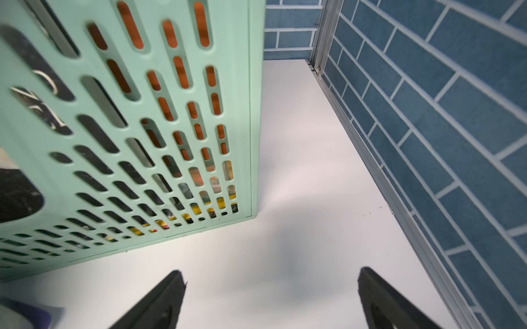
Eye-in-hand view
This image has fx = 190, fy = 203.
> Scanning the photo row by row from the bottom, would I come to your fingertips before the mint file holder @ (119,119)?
Yes.
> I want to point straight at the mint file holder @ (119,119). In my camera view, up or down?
Up.
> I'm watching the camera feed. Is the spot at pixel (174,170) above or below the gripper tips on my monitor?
Above.
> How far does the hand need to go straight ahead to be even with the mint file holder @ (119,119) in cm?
3.3cm.
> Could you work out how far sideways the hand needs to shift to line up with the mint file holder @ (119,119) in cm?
7.7cm left.
